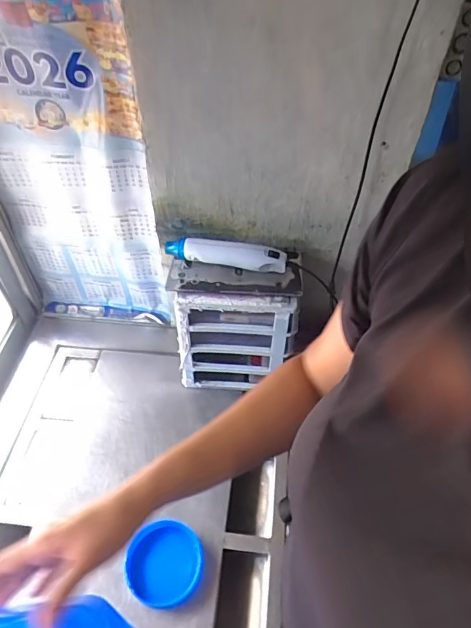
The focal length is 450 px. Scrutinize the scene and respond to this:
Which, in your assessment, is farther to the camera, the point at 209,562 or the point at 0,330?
the point at 0,330

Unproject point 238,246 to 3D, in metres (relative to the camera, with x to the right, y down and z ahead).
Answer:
(0.005, -0.123, 0.821)

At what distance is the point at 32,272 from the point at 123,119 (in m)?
0.448

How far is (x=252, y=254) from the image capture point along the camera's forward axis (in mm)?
807

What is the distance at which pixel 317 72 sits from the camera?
0.680 m

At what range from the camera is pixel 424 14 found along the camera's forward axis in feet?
1.877

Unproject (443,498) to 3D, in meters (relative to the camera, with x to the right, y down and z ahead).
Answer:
(0.102, 0.091, 0.223)

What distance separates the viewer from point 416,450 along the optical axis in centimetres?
23.9

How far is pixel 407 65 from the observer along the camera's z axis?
2.012ft

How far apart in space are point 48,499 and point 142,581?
0.234 metres

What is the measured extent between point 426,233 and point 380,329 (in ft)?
0.201

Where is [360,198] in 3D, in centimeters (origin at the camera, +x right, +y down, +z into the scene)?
(20.9, -19.3, 75.9)

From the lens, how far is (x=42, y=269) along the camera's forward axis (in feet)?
3.343

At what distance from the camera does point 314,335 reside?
0.944 m

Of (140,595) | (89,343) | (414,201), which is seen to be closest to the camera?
(414,201)

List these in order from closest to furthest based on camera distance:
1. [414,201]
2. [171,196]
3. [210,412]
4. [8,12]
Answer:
[414,201] → [8,12] → [171,196] → [210,412]

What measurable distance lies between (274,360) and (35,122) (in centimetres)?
59.6

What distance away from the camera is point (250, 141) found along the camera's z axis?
2.313 ft

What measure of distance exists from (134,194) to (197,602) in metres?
0.701

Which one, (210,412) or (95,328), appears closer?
(210,412)

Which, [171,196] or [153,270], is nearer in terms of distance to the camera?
[171,196]

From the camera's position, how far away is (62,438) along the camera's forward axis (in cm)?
88.3

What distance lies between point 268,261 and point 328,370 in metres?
0.392
